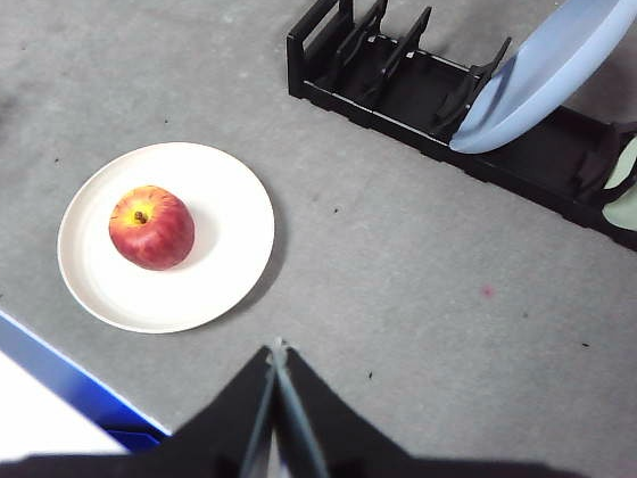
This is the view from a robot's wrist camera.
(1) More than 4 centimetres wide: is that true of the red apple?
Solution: Yes.
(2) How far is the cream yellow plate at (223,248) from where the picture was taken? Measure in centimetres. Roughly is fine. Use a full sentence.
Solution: The cream yellow plate at (223,248) has a depth from the camera of 49 centimetres.
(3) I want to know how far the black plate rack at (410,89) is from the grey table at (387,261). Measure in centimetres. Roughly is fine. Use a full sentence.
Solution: The Euclidean distance from the black plate rack to the grey table measures 21 centimetres.
